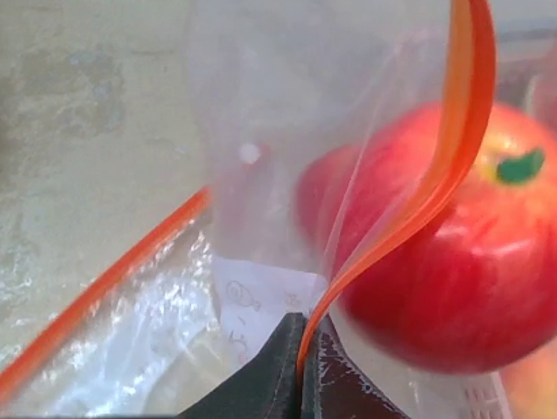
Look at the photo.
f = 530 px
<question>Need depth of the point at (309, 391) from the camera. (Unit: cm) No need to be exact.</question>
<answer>Roughly 9 cm.</answer>
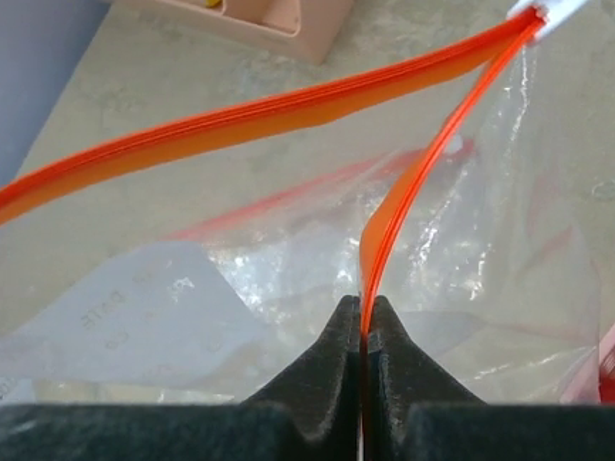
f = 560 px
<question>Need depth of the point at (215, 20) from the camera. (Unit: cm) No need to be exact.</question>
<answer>Roughly 49 cm.</answer>
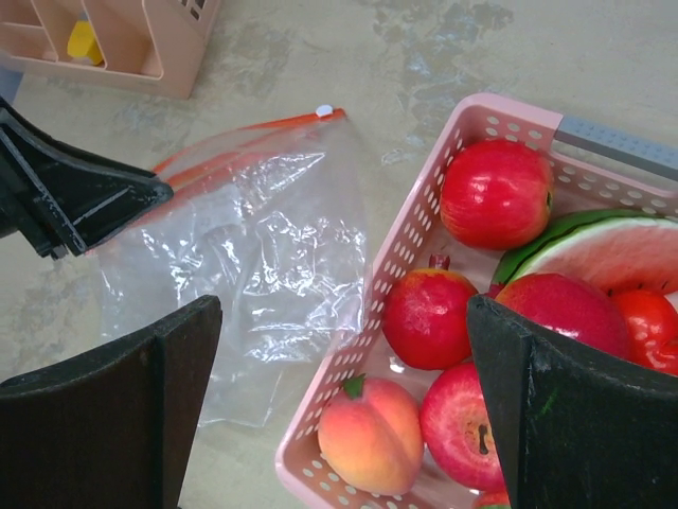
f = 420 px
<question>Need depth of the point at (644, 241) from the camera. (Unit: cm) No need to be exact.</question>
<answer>Roughly 26 cm.</answer>
